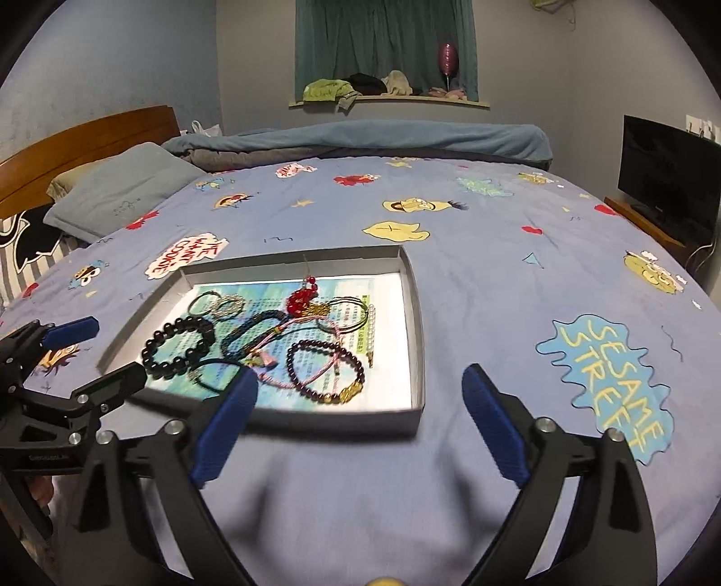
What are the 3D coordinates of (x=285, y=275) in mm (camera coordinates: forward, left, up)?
(314, 84, 23)

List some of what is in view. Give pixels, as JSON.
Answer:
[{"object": "curtained window", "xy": [383, 41]}]

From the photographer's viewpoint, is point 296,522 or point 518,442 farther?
point 296,522

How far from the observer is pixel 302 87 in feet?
5.784

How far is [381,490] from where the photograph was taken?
12.5 centimetres

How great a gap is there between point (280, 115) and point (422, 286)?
2.321m

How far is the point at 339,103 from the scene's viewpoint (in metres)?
1.802

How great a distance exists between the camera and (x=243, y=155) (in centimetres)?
104.2

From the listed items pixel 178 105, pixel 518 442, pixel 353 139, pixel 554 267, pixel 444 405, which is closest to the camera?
pixel 518 442

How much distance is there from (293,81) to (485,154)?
5.769ft

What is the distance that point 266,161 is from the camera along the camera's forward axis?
1.040 metres

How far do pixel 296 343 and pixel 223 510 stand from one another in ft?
0.483

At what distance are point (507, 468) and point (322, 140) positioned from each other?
1.187 metres

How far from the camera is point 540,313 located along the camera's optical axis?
0.227m

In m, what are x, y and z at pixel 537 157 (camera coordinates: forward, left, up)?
(0.852, -0.736, 0.565)

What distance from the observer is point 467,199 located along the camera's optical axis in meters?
0.519

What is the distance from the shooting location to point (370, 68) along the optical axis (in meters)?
2.000

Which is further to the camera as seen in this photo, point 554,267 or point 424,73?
point 424,73
